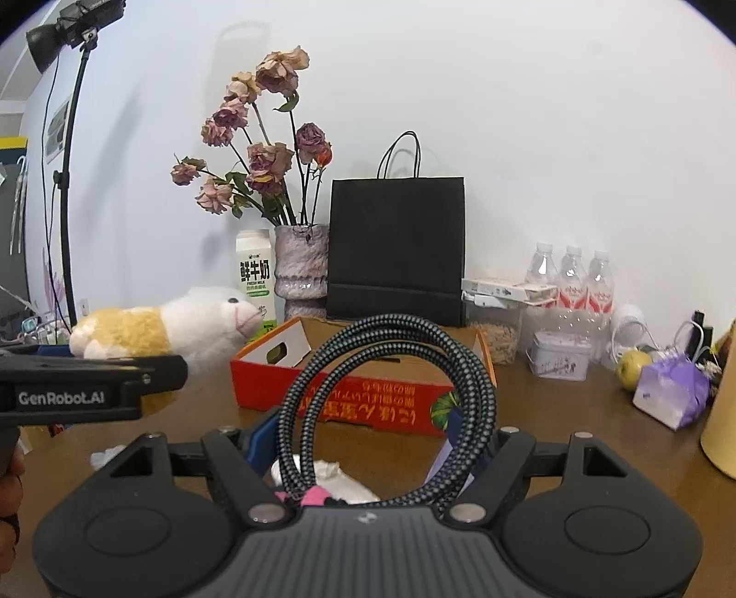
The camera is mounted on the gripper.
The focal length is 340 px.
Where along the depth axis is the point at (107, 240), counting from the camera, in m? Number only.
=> 1.017
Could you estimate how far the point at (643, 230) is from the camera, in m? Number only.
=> 0.501
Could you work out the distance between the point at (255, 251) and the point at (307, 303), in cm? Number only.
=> 14.6
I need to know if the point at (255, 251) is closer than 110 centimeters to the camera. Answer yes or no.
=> yes
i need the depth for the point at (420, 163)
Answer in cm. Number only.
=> 62.5
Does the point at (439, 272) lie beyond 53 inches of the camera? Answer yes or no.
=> no
